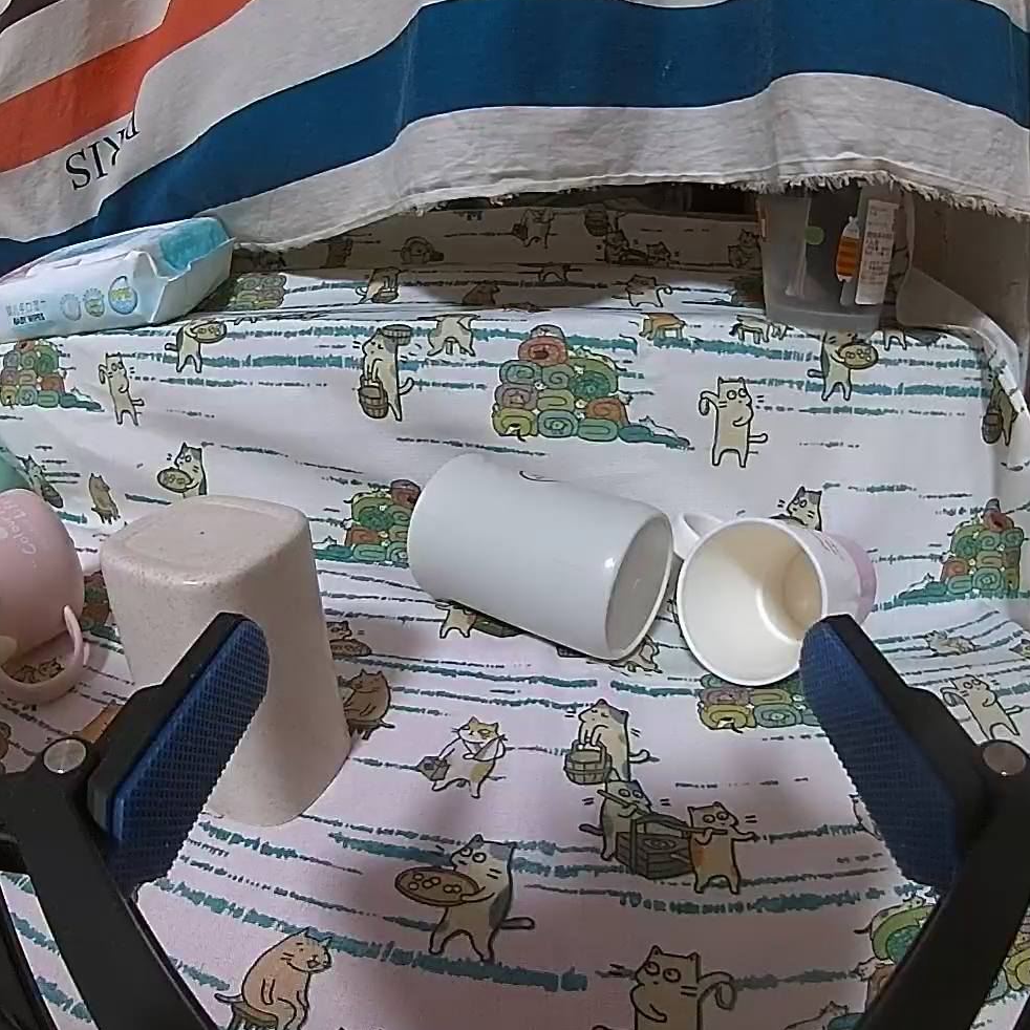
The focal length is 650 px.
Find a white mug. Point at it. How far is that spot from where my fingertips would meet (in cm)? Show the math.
Where the fingertips would meet: at (540, 609), depth ~ 12.9 cm
White mug: at (585, 574), depth ~ 27.6 cm
Forward = object depth - fingertip depth = 27.6 - 12.9 = 14.7 cm
Right of the fingertips ~ 2.1 cm
Down from the fingertips ~ 2.6 cm
Distance = sqrt(forward**2 + right**2 + down**2) = sqrt(14.7**2 + 2.1**2 + 2.6**2) = 15.1 cm
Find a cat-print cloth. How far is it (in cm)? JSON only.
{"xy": [567, 872], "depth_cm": 17.6}
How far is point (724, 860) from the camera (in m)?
0.180
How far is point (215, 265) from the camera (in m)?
0.441
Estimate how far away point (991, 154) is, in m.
0.252
